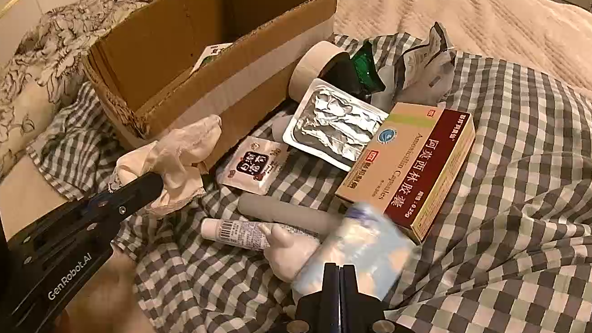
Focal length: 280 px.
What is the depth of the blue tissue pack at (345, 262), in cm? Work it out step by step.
Actual size: about 5.1 cm
Endpoints: (322, 243), (385, 295)
Size in the image = sqrt((385 - 322)^2 + (295 - 243)^2) = 82 px
Distance from the camera = focal length * actual size / size in the image = 280 * 5.1 / 82 = 17.4 cm
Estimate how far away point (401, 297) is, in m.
0.182
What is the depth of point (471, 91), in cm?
25.4
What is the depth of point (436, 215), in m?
0.192
